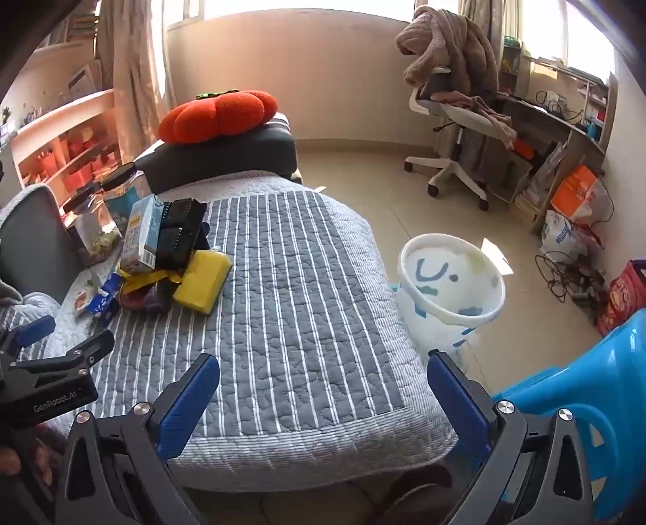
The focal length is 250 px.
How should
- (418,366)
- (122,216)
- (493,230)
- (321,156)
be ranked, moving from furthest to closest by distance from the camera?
(321,156), (493,230), (122,216), (418,366)

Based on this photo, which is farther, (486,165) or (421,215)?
(486,165)

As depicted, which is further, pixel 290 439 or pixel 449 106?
pixel 449 106

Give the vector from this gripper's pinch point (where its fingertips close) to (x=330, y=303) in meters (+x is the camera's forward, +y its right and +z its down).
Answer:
(0.221, 0.008, -0.009)

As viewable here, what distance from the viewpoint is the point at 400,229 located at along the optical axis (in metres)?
0.95

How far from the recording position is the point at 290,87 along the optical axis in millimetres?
1217

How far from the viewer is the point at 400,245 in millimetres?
879

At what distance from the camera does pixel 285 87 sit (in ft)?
3.96

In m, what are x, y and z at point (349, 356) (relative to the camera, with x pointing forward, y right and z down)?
(0.293, 0.030, 0.088)

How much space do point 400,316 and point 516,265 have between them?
0.89 metres

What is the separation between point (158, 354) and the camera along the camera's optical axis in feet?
0.91

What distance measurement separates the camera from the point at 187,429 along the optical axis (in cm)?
7.2

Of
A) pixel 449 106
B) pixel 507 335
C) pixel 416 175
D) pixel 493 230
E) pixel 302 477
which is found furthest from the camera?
pixel 416 175

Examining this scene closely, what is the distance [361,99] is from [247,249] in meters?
1.53

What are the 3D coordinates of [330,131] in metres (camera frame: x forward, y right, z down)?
(1.487, 0.045, -1.047)

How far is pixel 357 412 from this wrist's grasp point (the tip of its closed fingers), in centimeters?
16.2

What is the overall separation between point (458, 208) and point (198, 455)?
4.500 feet

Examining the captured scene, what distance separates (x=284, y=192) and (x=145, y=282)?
1.190 ft

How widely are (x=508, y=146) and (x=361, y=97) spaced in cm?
99.9

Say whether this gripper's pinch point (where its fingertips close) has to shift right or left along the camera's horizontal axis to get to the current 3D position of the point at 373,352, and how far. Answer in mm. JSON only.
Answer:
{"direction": "right", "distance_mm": 60}

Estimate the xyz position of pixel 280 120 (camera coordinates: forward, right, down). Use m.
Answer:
(0.782, -0.167, -0.617)

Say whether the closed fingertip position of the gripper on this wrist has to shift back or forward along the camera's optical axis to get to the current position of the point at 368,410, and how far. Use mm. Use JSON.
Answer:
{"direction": "forward", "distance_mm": 119}

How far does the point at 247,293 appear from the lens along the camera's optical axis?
35.6 centimetres

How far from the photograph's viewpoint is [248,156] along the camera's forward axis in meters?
0.60

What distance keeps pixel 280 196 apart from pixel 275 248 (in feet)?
0.56

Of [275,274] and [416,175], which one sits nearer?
[275,274]

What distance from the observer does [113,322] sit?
11.83 inches
